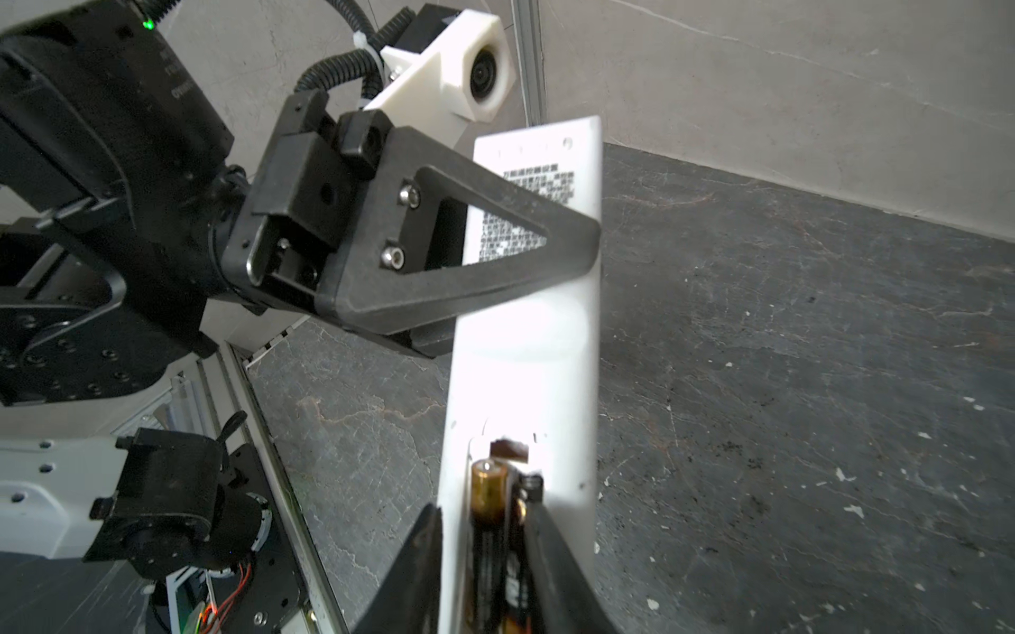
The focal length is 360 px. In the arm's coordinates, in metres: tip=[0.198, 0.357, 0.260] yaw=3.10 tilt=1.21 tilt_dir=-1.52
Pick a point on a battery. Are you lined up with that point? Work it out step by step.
Battery: pixel (487, 492)
Spot straight below the gripper: (551, 611)
Gap right in the picture ≈ 0.003 m
Gap up in the picture ≈ 0.004 m
Picture right, in the arm's axes = (cos(yaw), sin(yaw)) = (cos(3.10), sin(3.10)) = (-0.999, 0.042)
Picture up, in the arm's axes = (-sin(yaw), cos(yaw)) = (-0.042, -0.999)
Move = gap right × picture right + gap up × picture up = 0.003 × (-0.999, 0.042) + 0.004 × (-0.042, -0.999) = (-0.003, -0.004) m
New position = tip + move = (0.198, 0.357) + (-0.003, -0.004) = (0.195, 0.353) m
Distance to move = √((-0.003)² + (-0.004)²) = 0.005 m
Lined up (within 0.02 m)? 0.005 < 0.02, so yes
